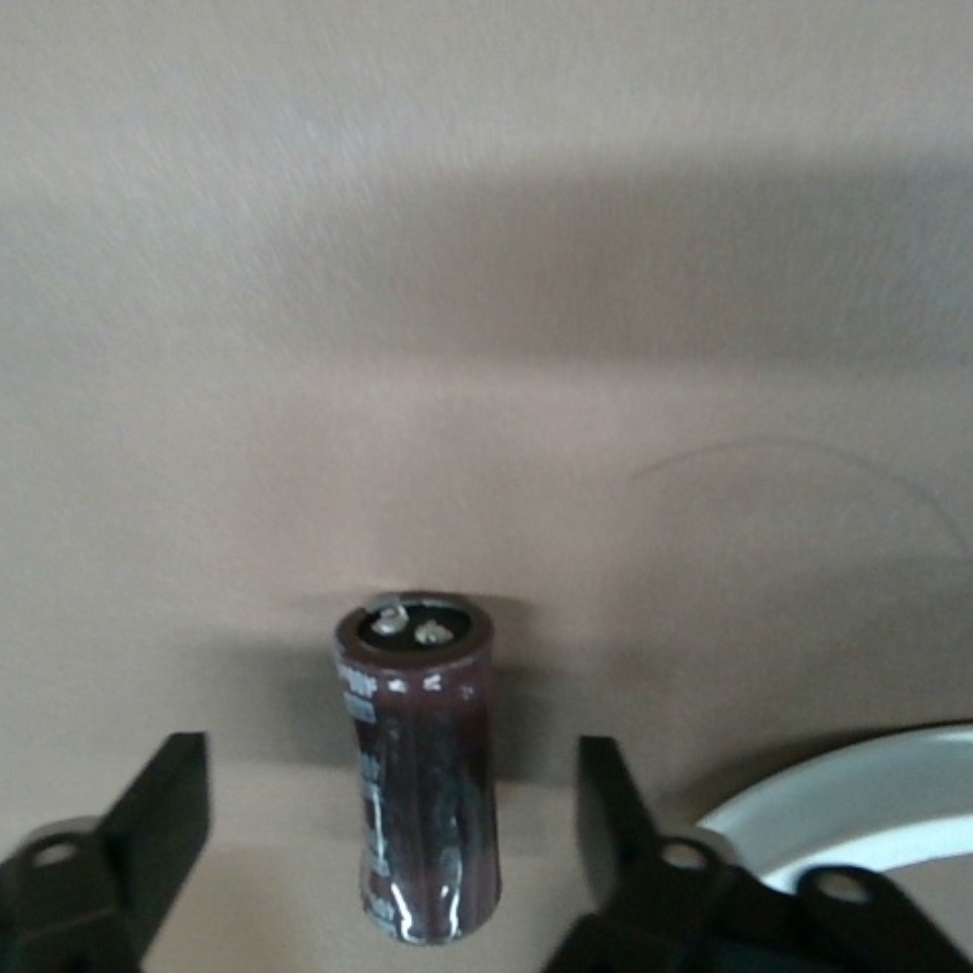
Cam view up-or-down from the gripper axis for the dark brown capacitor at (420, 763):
up
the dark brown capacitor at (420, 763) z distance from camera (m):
0.142
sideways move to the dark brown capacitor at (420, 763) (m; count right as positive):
+0.007
